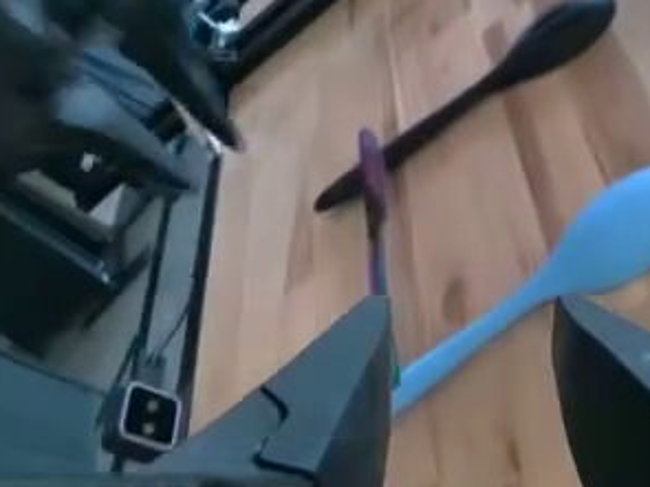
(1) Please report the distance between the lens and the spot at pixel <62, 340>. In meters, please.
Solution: ~3.264 m
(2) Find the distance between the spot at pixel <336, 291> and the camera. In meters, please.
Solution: ~0.511 m
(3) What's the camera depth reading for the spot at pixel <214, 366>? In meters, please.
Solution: ~0.579 m
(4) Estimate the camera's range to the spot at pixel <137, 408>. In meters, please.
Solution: ~0.544 m
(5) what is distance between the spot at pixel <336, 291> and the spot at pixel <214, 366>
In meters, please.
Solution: ~0.130 m
